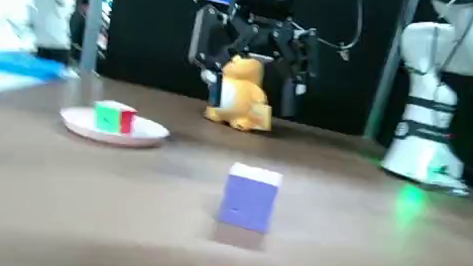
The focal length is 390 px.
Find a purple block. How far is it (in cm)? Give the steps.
Pixel: (252, 186)
Opposite edges: (241, 226), (257, 168)
Span in the image = √((257 − 241)² + (226 − 168)²) = 60 px
Real span ≈ 7.3 cm
Distance = focal length × real span ÷ span in the image = 390 × 7.3 ÷ 60 = 47.5 cm
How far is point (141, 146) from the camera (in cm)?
68.5
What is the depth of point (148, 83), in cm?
150.4
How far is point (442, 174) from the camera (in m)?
0.999
